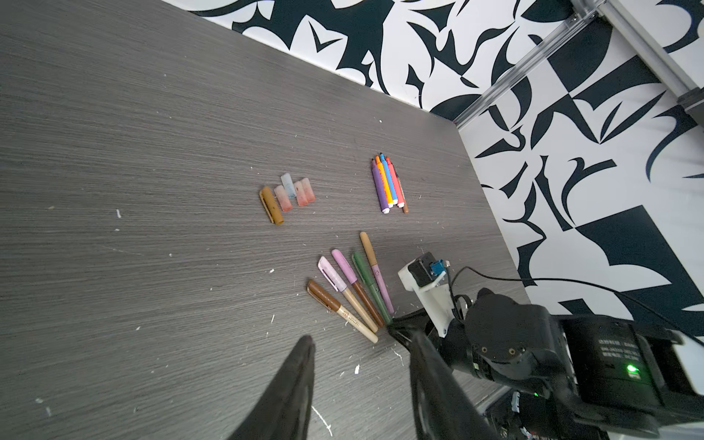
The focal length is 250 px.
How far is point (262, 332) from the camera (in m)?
0.306
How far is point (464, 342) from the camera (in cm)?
29.3
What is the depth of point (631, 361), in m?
0.213
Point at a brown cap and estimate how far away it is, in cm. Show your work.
Position in the image: (272, 206)
Edge pixels: (262, 188), (280, 224)
Apparent size = sqrt((280 - 262)^2 + (224 - 188)^2) = 40 px
Actual size: about 6.0 cm
Distance from the camera = focal length * actual size / apparent size = 250 * 6.0 / 40 = 37.5 cm
